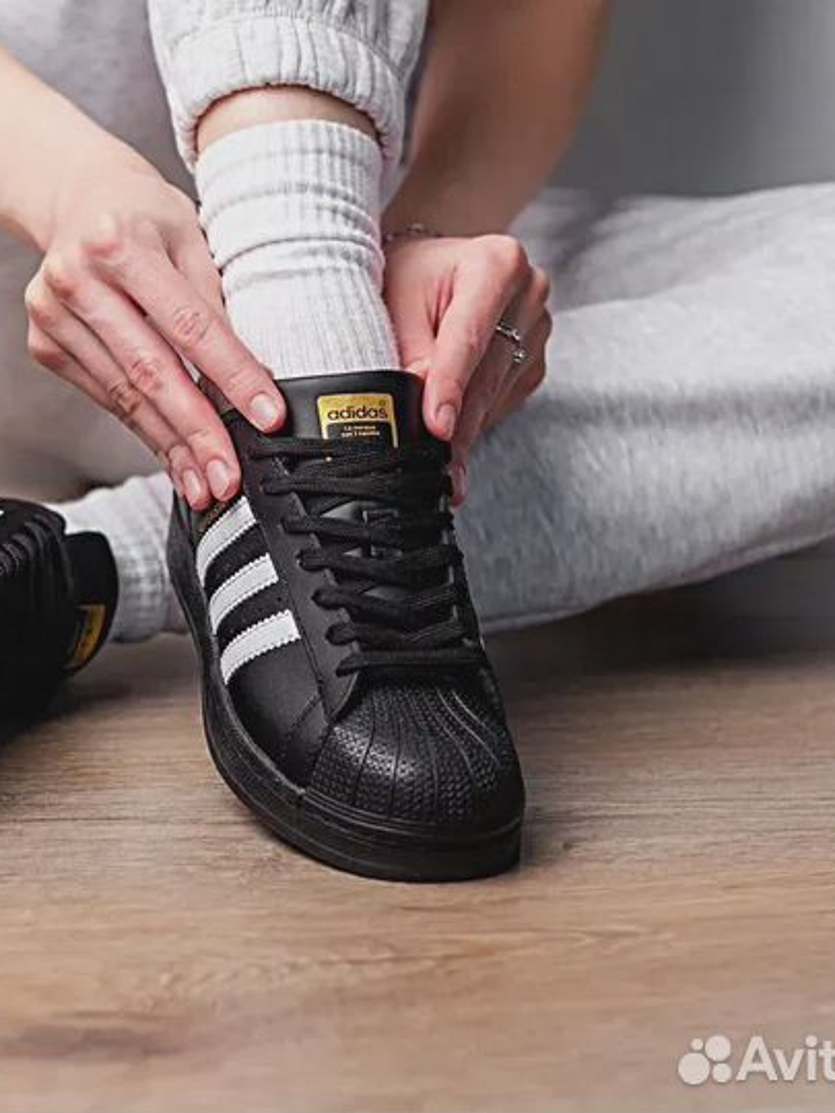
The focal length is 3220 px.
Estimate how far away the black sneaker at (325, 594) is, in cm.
138.4
